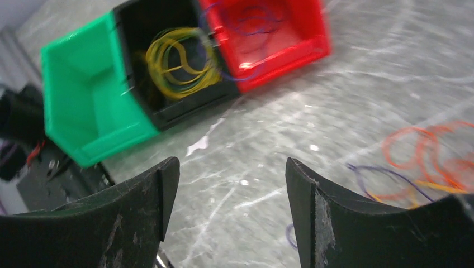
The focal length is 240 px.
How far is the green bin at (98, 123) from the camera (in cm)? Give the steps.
True size ≈ 18.5 cm
Edge pixels: (64, 36), (111, 155)
Apparent size = √((111 − 64)² + (155 − 36)²) = 128 px
Distance from the camera = focal length × true size / apparent size = 240 × 18.5 / 128 = 34.7 cm
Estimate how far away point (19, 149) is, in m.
0.393
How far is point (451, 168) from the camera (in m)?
0.252
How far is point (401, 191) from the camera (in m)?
0.258
